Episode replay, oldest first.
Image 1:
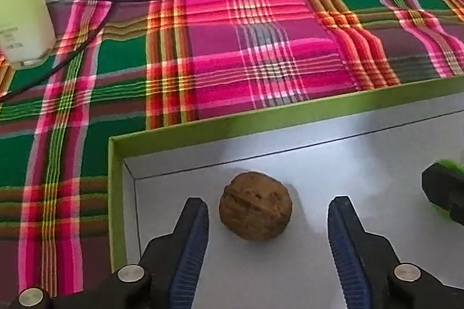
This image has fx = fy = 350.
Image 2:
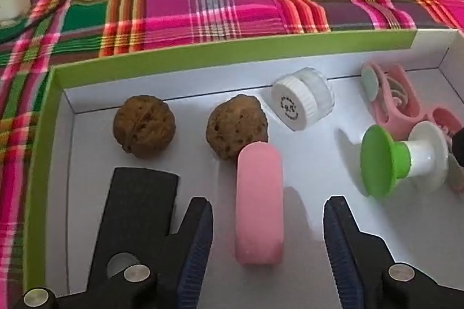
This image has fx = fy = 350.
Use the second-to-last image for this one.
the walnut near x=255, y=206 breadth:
29 millimeters
